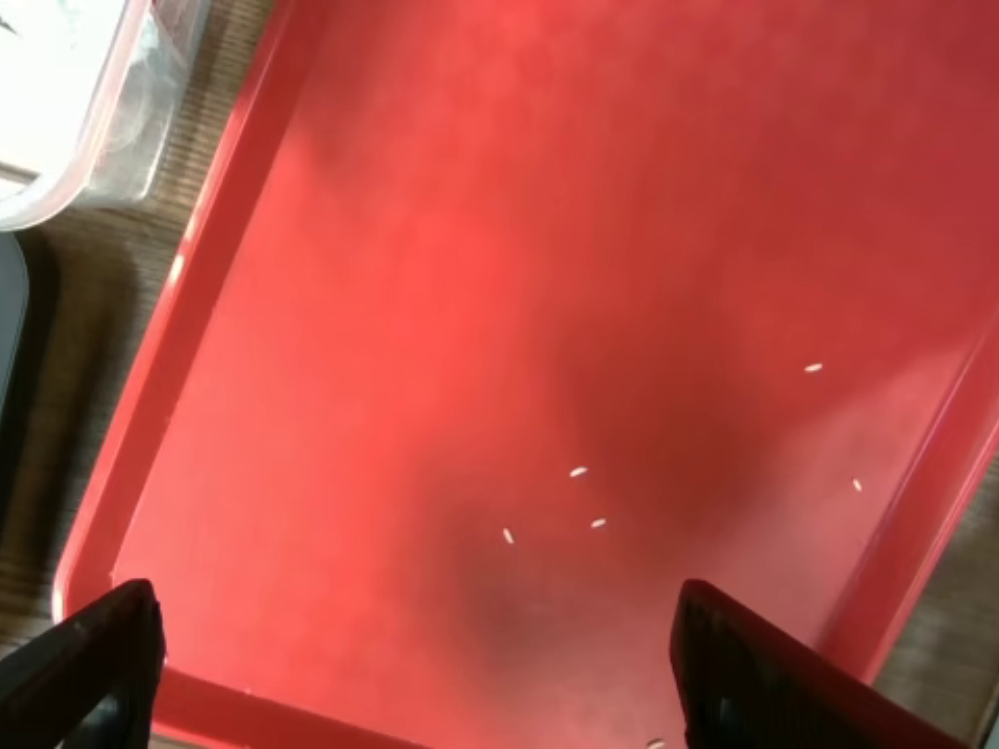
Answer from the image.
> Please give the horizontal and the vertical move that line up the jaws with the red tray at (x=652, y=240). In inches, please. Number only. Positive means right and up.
[3.2, 0.4]
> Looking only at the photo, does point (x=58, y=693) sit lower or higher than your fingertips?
lower
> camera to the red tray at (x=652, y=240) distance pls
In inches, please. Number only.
9.4
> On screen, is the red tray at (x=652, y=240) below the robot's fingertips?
no
